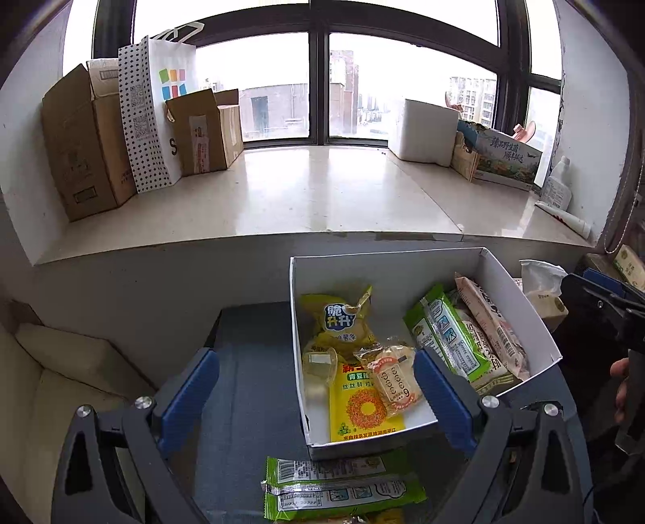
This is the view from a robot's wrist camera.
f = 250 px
what depth is the point at (173, 279) at
Roughly is fine.
13 inches.

Does the point at (214, 103) fall at a range of less than 9 inches from the camera?
No.

what depth is the point at (462, 267) at
Roughly is fine.
13 inches.

The point at (367, 197) nearer to the lens than the point at (411, 219)?
No.

The point at (186, 250) vs the point at (223, 319): is the first one nearer the camera?
Yes.

how far is it the point at (223, 319) to the point at (173, 279)
Roughly is fine.
4 inches.

